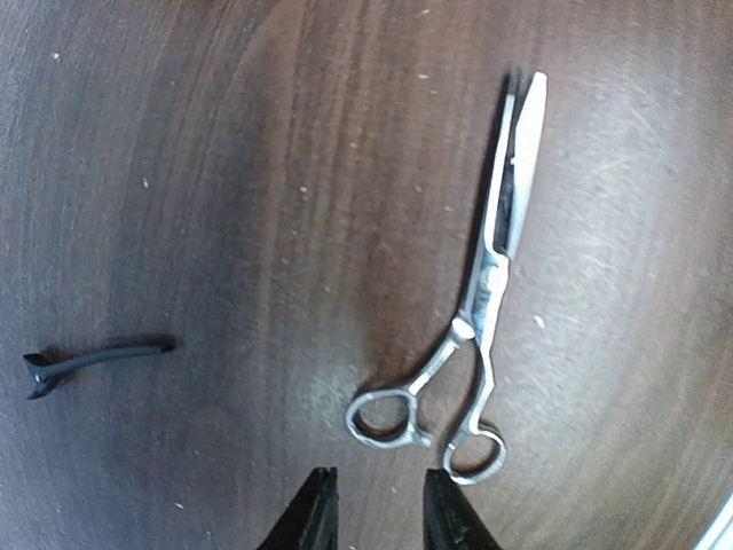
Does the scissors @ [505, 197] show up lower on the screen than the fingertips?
No.
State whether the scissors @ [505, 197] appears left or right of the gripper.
Right!
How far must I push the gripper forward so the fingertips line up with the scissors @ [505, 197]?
5.9 cm in the pointing direction.
